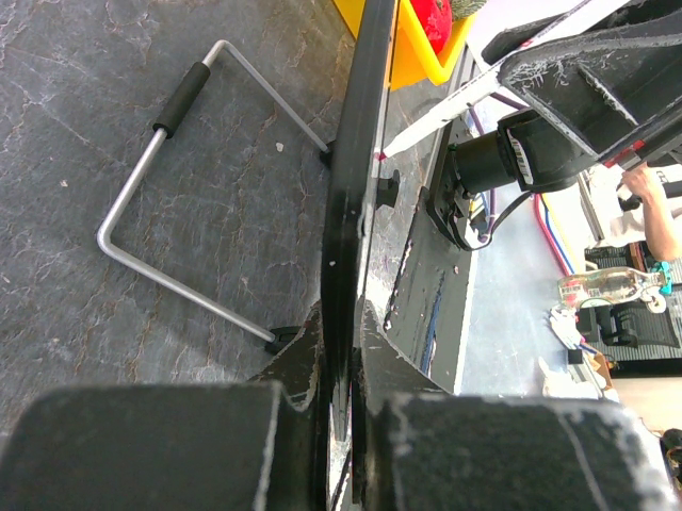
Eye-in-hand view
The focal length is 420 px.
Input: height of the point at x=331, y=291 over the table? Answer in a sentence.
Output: The point at x=331, y=291 is 12.9 centimetres above the table.
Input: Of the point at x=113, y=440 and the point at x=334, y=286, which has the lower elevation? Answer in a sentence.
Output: The one that's lower is the point at x=334, y=286.
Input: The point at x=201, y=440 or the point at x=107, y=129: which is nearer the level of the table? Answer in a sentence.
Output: The one that's lower is the point at x=107, y=129.
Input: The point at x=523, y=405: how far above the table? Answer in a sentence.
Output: Relative to the table, the height of the point at x=523, y=405 is 17.7 centimetres.
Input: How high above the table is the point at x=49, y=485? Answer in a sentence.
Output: Relative to the table, the height of the point at x=49, y=485 is 15.0 centimetres.
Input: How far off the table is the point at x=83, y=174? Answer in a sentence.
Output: Relative to the table, the height of the point at x=83, y=174 is 0.0 centimetres.
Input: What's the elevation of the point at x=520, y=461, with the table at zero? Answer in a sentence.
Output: Measured up from the table, the point at x=520, y=461 is at 17.7 centimetres.
